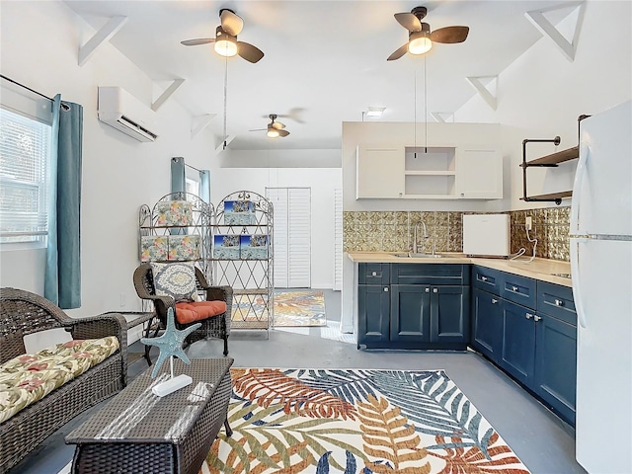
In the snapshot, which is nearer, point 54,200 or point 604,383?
point 604,383

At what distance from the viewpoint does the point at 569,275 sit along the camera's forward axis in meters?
2.32

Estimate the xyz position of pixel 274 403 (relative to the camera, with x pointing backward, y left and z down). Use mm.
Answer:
(-2475, 280, 1109)

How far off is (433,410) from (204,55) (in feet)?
12.1

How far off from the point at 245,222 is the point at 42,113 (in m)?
1.98

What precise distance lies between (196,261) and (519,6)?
12.1 ft

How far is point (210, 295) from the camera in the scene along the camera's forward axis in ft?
12.1

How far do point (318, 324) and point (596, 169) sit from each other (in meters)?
3.42

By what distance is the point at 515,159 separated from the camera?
3.78 metres

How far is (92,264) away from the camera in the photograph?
10.5 feet

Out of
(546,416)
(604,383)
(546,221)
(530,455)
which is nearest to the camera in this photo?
(604,383)

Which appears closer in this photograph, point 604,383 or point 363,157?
point 604,383

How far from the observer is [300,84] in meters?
4.37

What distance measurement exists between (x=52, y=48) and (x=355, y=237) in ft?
10.3

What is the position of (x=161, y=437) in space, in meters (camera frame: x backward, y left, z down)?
(-1.34, 0.56, 0.73)

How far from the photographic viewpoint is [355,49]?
11.6ft

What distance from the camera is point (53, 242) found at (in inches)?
102

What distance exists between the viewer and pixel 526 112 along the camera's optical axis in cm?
356

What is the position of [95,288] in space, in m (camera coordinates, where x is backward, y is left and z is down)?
(-3.26, 1.94, 0.45)

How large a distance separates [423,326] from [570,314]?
149 cm

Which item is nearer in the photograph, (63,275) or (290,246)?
(63,275)

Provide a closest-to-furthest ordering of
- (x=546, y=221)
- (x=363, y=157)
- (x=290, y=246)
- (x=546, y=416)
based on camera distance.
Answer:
(x=546, y=416)
(x=546, y=221)
(x=363, y=157)
(x=290, y=246)

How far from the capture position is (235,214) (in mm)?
4078
